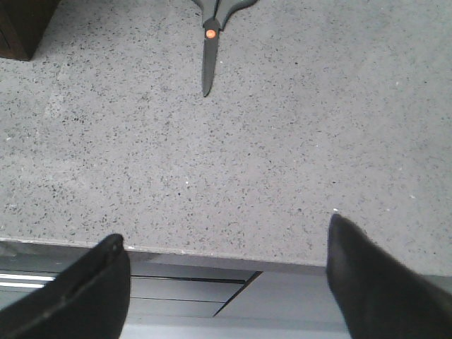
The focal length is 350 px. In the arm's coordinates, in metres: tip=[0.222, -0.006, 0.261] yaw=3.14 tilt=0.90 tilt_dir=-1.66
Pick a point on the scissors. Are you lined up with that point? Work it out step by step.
Scissors: at (217, 20)
Going straight down, the gripper lands at: (209, 316)
Offset right in the image ≈ 0.006 m
Offset up in the image ≈ 0.301 m
Image right, in the arm's axes = (cos(yaw), sin(yaw)) = (cos(3.14), sin(3.14)) = (-1.000, 0.002)
Image up, in the arm's axes = (-sin(yaw), cos(yaw)) = (-0.002, -1.000)
Move = offset right * image right + offset up * image up = 0.006 * (-1.000, 0.002) + 0.301 * (-0.002, -1.000) = (-0.007, -0.301) m
Target = tip + move = (0.222, -0.006) + (-0.007, -0.301) = (0.215, -0.307) m
Length of the move = sqrt((-0.007)^2 + (-0.301)^2) = 0.301 m
Lined up (within 0.02 m)? 0.301 >= 0.02, so no
